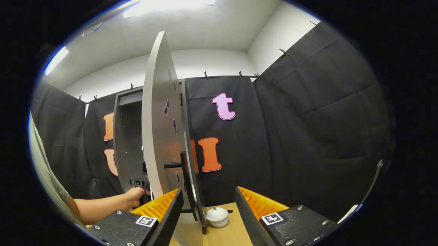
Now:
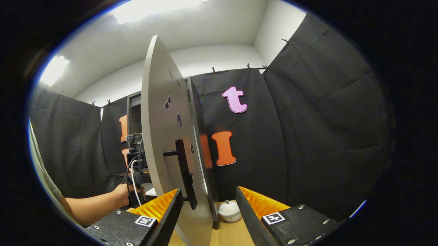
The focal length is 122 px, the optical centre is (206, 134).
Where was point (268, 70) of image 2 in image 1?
[259, 79]
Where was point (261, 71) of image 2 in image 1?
[252, 79]
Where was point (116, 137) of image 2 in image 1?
[99, 135]
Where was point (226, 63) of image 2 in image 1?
[219, 69]
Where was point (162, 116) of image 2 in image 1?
[161, 121]
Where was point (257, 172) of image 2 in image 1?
[242, 179]
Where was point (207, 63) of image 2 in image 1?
[199, 67]
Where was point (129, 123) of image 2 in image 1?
[116, 122]
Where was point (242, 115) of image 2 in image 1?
[230, 122]
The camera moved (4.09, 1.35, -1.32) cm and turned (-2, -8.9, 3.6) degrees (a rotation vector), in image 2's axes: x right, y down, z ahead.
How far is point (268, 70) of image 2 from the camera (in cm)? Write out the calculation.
Match in image 1: (259, 79)
Lens distortion: too large to triangulate
Estimated depth ~ 94.2 cm
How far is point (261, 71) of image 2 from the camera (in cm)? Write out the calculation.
Match in image 1: (252, 79)
Lens distortion: too large to triangulate
Estimated depth ~ 101.2 cm
